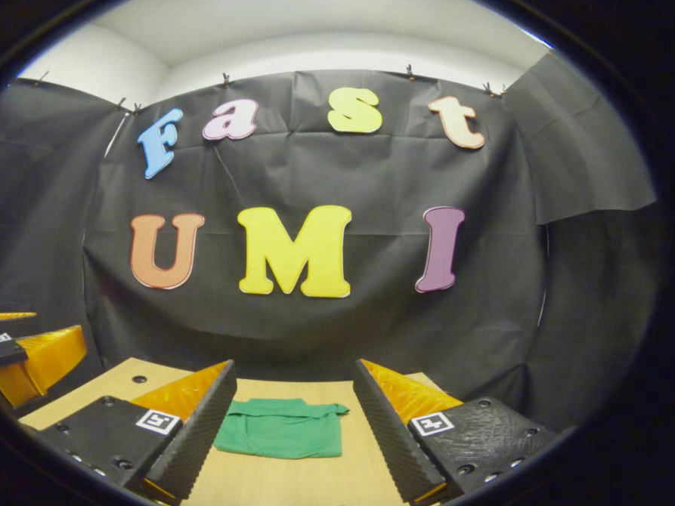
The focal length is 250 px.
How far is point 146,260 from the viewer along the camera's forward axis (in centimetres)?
65.9

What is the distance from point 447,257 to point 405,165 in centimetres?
38.1

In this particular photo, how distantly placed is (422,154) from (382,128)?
0.183 m

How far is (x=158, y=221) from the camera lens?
0.688 meters

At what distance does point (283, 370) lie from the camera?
730 millimetres

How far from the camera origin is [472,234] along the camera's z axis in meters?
0.749

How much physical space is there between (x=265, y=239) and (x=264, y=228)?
39 millimetres

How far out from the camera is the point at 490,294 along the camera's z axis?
739 mm

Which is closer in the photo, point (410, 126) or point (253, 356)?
point (253, 356)

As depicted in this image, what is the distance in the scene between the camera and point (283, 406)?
1.755 feet

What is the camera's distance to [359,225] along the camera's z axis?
2.443 feet

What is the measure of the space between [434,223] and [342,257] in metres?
0.328

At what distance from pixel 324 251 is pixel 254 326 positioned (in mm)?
355

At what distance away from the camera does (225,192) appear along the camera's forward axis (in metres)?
0.735

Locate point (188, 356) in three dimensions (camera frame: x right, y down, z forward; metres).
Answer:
(-0.528, 0.433, 0.683)

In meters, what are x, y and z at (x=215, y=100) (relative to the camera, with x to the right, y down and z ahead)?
(-0.501, -0.789, 0.763)

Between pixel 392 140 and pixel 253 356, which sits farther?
pixel 392 140

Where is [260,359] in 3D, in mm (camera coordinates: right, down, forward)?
(-249, 415, 718)

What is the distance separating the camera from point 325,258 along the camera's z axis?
732 mm

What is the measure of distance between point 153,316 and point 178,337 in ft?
0.429

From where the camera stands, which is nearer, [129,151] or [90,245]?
[90,245]
